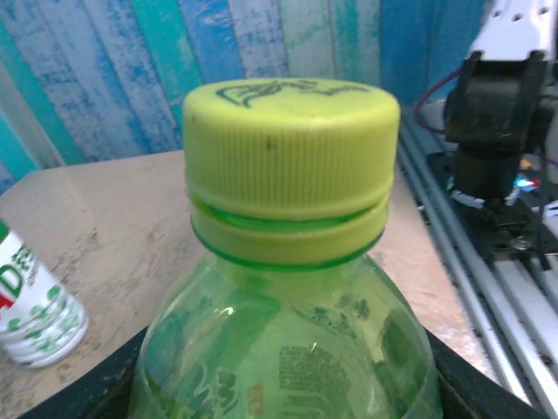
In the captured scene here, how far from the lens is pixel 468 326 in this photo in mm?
274

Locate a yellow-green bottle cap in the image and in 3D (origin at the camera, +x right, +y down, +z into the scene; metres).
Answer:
[291,144], at (0.002, -0.009, 0.048)

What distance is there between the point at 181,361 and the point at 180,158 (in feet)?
1.954

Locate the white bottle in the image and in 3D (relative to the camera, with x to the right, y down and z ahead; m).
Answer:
[30, 301], at (-0.205, 0.075, 0.276)

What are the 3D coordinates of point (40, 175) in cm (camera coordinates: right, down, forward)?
(-48.4, -7.0, 67.9)

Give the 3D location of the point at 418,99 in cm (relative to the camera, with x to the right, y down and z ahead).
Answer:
(25.8, -20.6, 63.5)

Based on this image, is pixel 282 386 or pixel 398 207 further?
pixel 398 207

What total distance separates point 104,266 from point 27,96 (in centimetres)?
49.4

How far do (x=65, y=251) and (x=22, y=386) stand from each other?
19.2 cm

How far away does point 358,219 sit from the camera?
5.7 cm

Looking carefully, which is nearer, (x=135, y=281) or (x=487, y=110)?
(x=487, y=110)

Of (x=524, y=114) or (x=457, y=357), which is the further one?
(x=524, y=114)

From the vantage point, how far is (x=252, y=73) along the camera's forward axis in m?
0.619

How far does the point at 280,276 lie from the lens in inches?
2.38

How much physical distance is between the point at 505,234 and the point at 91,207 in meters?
0.562

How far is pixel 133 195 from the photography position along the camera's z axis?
21.42 inches

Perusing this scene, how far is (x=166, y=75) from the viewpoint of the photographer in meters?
0.631

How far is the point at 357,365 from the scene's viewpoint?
61 millimetres

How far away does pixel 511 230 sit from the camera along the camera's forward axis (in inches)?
13.20
